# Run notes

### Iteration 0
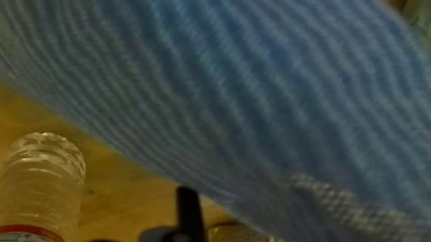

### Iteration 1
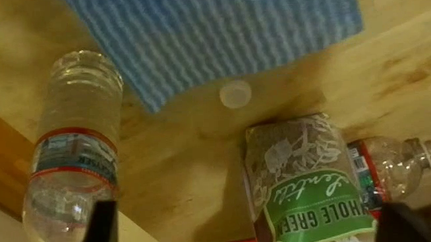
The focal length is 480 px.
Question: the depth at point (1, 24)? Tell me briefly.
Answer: Approximately 369 mm.

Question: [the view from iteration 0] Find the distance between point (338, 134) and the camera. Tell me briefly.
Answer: 108 mm or so.

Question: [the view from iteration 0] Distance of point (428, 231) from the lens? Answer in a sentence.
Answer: The camera is 105 mm from point (428, 231).

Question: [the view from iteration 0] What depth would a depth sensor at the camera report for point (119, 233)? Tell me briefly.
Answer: Approximately 427 mm.

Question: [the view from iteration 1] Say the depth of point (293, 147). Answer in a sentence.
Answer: That's 425 mm.

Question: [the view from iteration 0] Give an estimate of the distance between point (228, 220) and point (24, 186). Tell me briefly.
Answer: Straight line: 194 mm.

